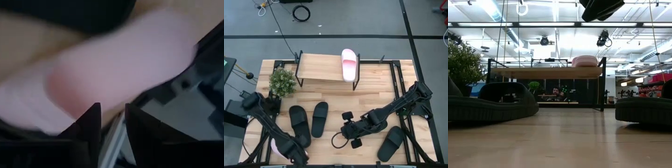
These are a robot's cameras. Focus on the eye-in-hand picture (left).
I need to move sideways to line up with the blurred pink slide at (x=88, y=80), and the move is 0.023 m left.
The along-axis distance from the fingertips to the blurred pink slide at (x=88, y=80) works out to 0.070 m.
